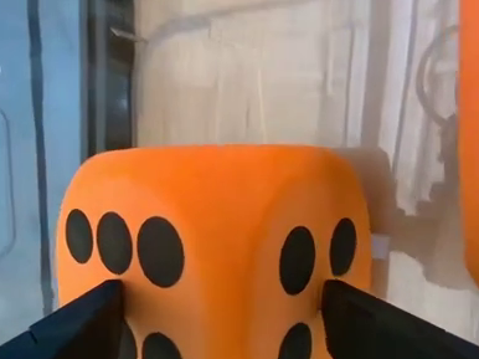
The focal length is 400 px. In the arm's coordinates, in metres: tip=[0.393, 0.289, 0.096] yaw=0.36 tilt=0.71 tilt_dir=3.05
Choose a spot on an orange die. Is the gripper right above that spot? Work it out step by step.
Orange die: pixel (222, 225)
Going straight down, the gripper lands at: (218, 297)
Offset right in the picture ≈ 0.012 m
Offset up in the picture ≈ 0.020 m
Picture right, in the arm's axes = (cos(yaw), sin(yaw)) = (cos(0.36), sin(0.36)) = (0.936, 0.352)
Picture up, in the arm's axes = (-sin(yaw), cos(yaw)) = (-0.352, 0.936)
Move = offset right × picture right + offset up × picture up = 0.012 × (0.936, 0.352) + 0.020 × (-0.352, 0.936) = (0.004, 0.023) m
Goal = tip + move = (0.393, 0.289) + (0.004, 0.023) = (0.397, 0.312) m
Distance to move = √(0.004² + 0.023²) = 0.023 m
Lined up (within 0.02 m)? 0.023 ≥ 0.02, so no
